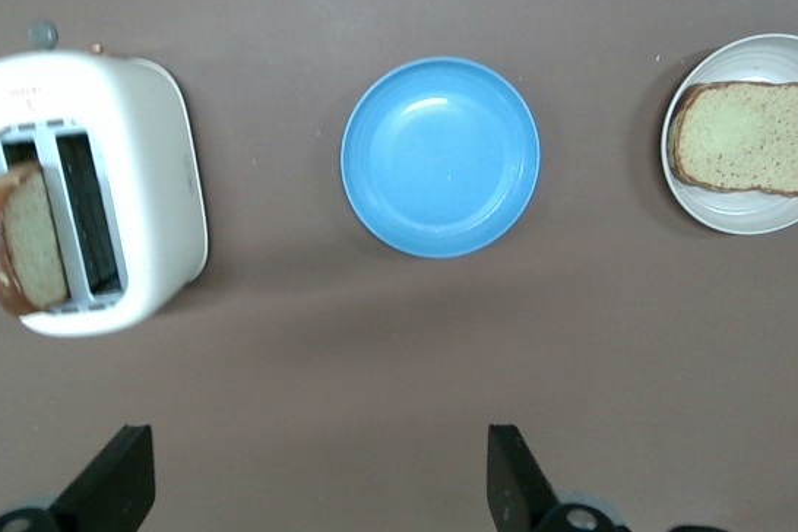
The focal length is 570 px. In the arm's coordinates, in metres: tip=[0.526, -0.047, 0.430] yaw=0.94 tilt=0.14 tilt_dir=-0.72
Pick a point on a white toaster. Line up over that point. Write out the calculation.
White toaster: at (157, 180)
Where the gripper would land: (353, 191)
Offset right in the picture ≈ -0.161 m
Offset up in the picture ≈ 0.029 m
Picture right, in the arm's axes = (cos(yaw), sin(yaw)) = (cos(0.94), sin(0.94)) = (0.590, 0.808)
Picture up, in the arm's axes = (-sin(yaw), cos(yaw)) = (-0.808, 0.590)
Move = offset right × picture right + offset up × picture up = -0.161 × (0.590, 0.808) + 0.029 × (-0.808, 0.590) = (-0.118, -0.113) m
Goal = tip + move = (0.526, -0.047) + (-0.118, -0.113) = (0.408, -0.160) m
Distance to move = √((-0.118)² + (-0.113)²) = 0.163 m
Lined up before moving (within 0.02 m)? 0.163 ≥ 0.02, so no
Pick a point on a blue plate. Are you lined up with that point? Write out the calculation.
Blue plate: at (440, 158)
Where the gripper would land: (353, 191)
Offset right in the picture ≈ 0.089 m
Offset up in the picture ≈ 0.030 m
Picture right, in the arm's axes = (cos(yaw), sin(yaw)) = (cos(0.94), sin(0.94)) = (0.590, 0.808)
Picture up, in the arm's axes = (-sin(yaw), cos(yaw)) = (-0.808, 0.590)
Move = offset right × picture right + offset up × picture up = 0.089 × (0.590, 0.808) + 0.030 × (-0.808, 0.590) = (0.028, 0.090) m
Goal = tip + move = (0.526, -0.047) + (0.028, 0.090) = (0.554, 0.043) m
Distance to move = √(0.028² + 0.090²) = 0.094 m
Lined up (within 0.02 m)? 0.094 ≥ 0.02, so no
